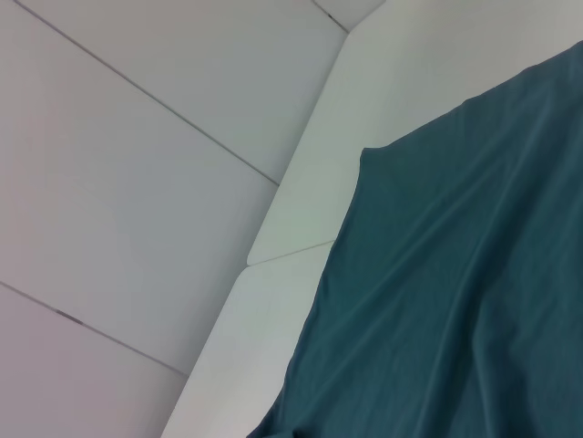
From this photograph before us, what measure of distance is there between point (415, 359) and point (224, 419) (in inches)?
13.54

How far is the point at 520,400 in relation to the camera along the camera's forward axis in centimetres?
36.5

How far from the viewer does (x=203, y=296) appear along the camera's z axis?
0.993 m

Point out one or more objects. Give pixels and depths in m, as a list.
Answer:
- tiled floor [119,182]: 0.951 m

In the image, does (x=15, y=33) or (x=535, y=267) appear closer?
(x=535, y=267)

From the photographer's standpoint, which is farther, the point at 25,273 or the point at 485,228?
the point at 25,273

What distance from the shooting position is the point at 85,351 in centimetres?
90.3

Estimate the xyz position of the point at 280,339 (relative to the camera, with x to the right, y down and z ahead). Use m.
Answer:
(-0.022, 0.152, 0.710)

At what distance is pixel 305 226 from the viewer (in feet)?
2.747

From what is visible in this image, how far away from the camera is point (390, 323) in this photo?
0.536 meters

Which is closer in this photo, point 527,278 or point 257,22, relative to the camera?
point 527,278

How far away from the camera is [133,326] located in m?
0.937

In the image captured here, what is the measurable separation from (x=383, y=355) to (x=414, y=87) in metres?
0.422

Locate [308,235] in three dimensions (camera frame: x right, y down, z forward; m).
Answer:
(0.017, 0.021, 0.814)

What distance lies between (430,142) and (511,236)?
0.228 m

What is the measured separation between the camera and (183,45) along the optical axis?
102.8 centimetres

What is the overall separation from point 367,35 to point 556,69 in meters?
0.608

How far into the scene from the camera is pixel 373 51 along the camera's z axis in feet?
3.320
